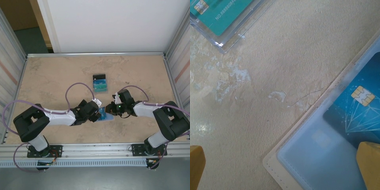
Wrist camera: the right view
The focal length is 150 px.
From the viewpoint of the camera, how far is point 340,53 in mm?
126

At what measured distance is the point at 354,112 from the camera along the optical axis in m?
0.102

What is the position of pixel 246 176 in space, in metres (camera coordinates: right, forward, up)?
(-0.030, 0.120, -0.065)

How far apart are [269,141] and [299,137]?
0.99 inches

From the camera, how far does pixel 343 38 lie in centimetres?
12.8

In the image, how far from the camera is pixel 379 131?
9.4cm

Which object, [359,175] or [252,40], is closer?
[359,175]

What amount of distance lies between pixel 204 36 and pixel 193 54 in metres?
0.024

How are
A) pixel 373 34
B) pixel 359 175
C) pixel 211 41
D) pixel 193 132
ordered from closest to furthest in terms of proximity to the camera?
pixel 359 175
pixel 373 34
pixel 193 132
pixel 211 41

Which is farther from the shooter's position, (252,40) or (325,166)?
(252,40)

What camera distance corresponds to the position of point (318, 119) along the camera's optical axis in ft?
0.371

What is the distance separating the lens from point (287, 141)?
117 millimetres

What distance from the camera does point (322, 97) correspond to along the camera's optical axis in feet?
0.391

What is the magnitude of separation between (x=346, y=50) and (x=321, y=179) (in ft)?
0.317

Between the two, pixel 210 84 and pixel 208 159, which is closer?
pixel 208 159

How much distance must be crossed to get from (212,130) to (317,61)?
0.367 ft

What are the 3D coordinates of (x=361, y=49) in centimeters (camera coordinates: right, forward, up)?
(5.9, 12.2, 3.6)

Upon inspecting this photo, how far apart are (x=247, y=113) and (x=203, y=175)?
0.066m

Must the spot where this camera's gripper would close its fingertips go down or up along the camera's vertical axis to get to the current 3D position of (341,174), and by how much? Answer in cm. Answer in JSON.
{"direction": "down", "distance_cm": 1.7}

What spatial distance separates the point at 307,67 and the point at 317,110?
38mm

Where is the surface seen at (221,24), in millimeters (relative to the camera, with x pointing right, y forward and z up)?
(-64, 152, 72)

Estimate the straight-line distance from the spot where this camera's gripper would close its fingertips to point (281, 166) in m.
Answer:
0.027

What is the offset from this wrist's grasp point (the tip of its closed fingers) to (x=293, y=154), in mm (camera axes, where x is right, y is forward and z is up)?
(10, 18, -9)

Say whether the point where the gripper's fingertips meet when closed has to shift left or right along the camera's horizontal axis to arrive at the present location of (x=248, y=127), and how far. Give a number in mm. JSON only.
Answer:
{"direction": "left", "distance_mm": 28}

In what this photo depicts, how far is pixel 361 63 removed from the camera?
115 mm

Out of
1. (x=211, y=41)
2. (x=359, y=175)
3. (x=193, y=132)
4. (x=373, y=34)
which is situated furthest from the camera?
(x=211, y=41)

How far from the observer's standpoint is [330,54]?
12.8 cm
